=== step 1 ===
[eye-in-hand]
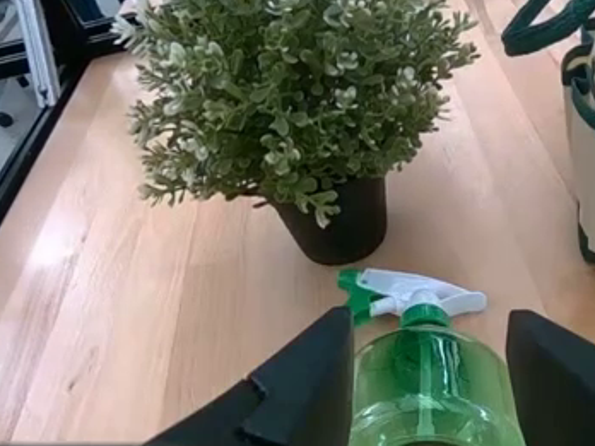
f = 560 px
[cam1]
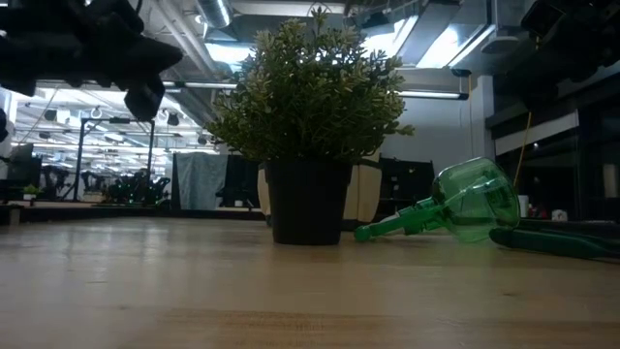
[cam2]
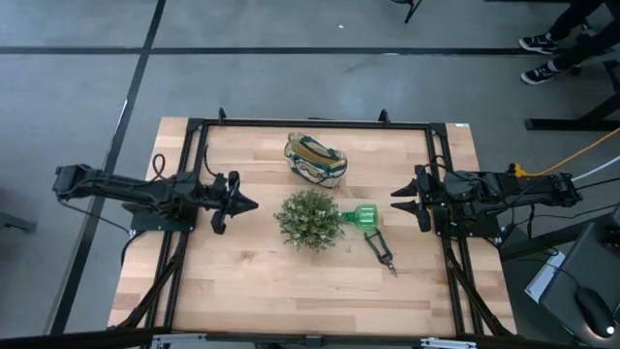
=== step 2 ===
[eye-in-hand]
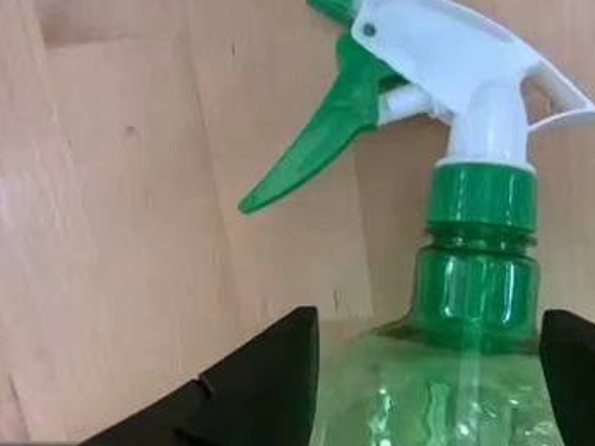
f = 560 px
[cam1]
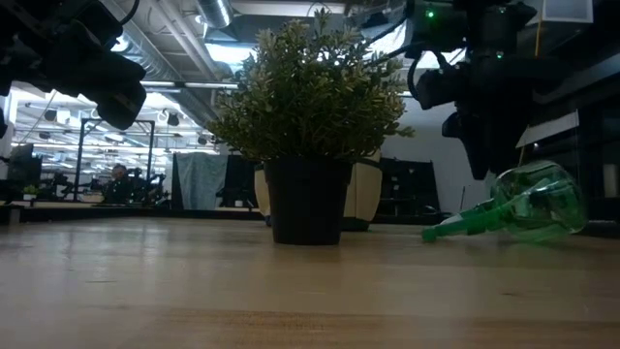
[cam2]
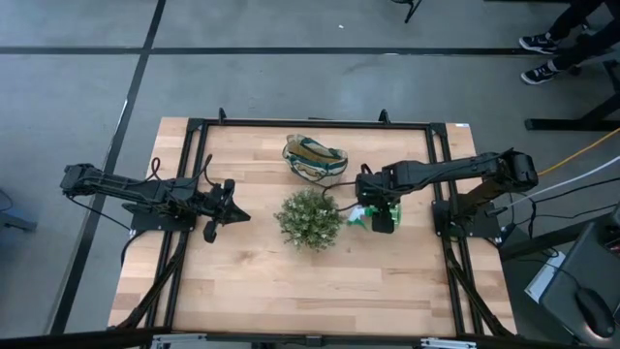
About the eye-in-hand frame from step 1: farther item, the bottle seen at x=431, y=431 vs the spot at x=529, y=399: the bottle seen at x=431, y=431
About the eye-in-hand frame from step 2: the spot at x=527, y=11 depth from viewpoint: 15.4 cm
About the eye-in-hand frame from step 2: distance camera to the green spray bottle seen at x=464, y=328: 11.7 cm
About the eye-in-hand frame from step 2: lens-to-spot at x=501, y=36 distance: 12.7 cm
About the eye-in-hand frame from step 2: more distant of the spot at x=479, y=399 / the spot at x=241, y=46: the spot at x=241, y=46
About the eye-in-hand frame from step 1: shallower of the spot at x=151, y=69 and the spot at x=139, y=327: the spot at x=151, y=69
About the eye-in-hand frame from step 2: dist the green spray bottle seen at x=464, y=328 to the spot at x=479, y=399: 1.6 cm
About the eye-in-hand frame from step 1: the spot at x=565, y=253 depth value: 32.9 cm
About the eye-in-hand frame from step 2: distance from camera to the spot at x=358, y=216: 18.0 cm
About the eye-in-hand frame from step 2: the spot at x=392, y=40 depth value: 13.2 cm
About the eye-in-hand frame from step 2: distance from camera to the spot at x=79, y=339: 21.4 cm
